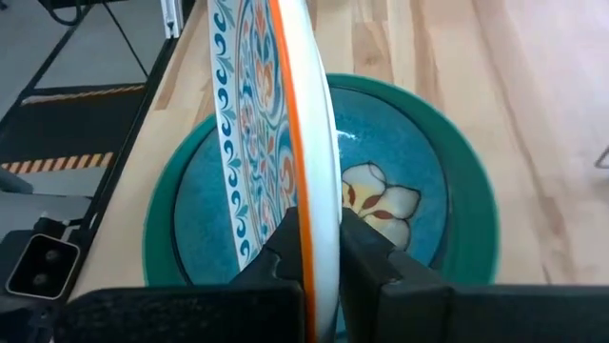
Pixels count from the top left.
Please tell me whether the spot at pixel column 200, row 63 or the spot at pixel column 511, row 29 is farther from the camera.

the spot at pixel column 200, row 63

depth from camera for the spot at pixel column 158, row 229
Measure in mm.

234 millimeters

Next: depth of the spot at pixel column 559, row 97 minus depth of the spot at pixel column 316, row 327. Measure in mm.

203 millimeters

Under 600 millimeters from the camera, the spot at pixel column 371, row 194?

yes

How far is the spot at pixel column 511, row 29 from the spot at pixel column 559, row 97? Measure in mm.

101 millimeters

What's the camera's distance to the spot at pixel column 267, row 310? Measure in mm.

34 millimeters

